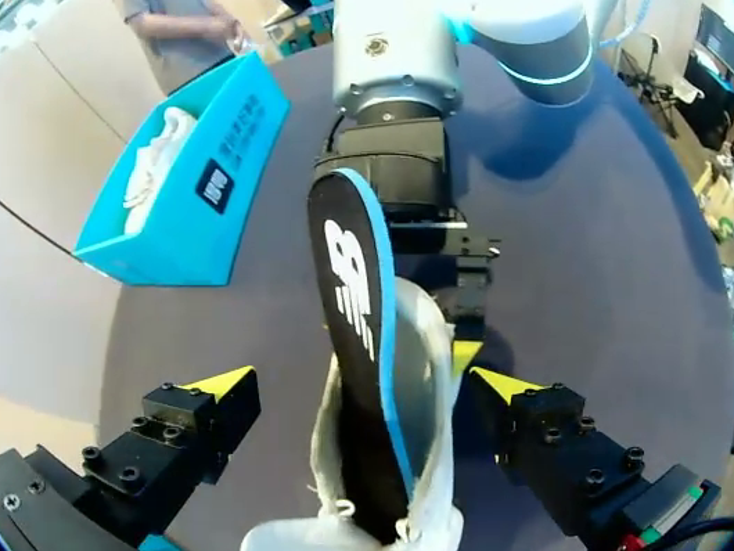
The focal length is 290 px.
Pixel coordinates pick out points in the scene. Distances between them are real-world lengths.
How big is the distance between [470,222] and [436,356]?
17.3 centimetres

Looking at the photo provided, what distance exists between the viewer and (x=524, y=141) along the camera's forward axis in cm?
29.8

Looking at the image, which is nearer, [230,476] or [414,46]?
[414,46]

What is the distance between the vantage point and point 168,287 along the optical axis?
1.252 ft

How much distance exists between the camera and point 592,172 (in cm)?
25.5

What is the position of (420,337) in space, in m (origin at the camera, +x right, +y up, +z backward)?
(0.029, -0.034, -0.158)

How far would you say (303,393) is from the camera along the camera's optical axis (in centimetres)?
26.1

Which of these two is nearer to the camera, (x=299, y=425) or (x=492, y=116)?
(x=299, y=425)

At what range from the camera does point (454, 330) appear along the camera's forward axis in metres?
0.189

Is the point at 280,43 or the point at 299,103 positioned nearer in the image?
the point at 299,103

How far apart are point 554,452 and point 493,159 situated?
32.3 cm

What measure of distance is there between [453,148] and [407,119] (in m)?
0.196

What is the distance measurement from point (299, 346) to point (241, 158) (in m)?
0.270

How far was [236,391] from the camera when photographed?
0.090m

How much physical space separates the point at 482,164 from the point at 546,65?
0.509 feet

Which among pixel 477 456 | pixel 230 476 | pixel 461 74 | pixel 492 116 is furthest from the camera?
pixel 461 74

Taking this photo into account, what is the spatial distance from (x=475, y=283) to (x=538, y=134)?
259 millimetres

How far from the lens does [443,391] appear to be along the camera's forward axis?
0.482 feet

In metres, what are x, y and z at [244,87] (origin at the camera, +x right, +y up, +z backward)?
(-0.184, 0.279, -0.346)

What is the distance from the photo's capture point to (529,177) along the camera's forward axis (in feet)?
0.911

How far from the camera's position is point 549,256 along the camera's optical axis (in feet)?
0.790

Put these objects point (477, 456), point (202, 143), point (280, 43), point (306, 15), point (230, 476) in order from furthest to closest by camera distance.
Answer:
1. point (280, 43)
2. point (306, 15)
3. point (202, 143)
4. point (230, 476)
5. point (477, 456)

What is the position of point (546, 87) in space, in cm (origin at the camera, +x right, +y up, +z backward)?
(15.8, 16.1, -18.1)
